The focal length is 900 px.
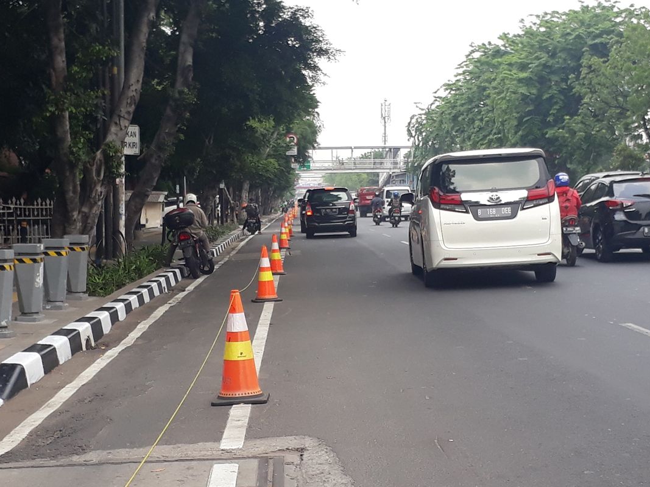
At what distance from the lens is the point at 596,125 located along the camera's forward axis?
40702mm

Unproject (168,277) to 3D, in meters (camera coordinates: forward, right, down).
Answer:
(16.27, -2.84, 0.61)

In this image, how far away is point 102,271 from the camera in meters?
15.1

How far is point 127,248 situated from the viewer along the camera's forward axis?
64.7 ft

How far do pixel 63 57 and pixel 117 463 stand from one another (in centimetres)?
1141

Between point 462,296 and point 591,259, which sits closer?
point 462,296

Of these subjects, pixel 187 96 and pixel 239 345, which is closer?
pixel 239 345

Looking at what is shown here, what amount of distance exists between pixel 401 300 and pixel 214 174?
2125cm

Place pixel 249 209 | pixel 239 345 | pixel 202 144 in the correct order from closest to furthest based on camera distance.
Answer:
pixel 239 345
pixel 202 144
pixel 249 209

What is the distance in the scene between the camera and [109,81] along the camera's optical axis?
17968 millimetres

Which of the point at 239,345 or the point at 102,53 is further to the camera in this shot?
the point at 102,53

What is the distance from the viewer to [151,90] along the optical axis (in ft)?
77.8

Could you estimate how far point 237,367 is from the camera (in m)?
6.72

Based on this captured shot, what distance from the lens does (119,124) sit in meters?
17.1

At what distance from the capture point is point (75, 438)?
5.95 meters

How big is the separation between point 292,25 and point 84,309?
12.9 meters

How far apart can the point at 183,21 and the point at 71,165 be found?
6.58 m

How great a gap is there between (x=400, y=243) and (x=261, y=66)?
23.4 feet

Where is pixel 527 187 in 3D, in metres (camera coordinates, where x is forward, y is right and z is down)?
(12.95, 2.91, -0.80)

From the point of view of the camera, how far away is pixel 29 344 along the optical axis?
8.93 m

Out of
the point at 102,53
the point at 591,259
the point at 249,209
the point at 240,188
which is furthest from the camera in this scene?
the point at 240,188

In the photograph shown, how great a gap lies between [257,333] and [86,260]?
3986 mm

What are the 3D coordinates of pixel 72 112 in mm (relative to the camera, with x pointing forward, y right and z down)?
(14969, -4214, -2188)
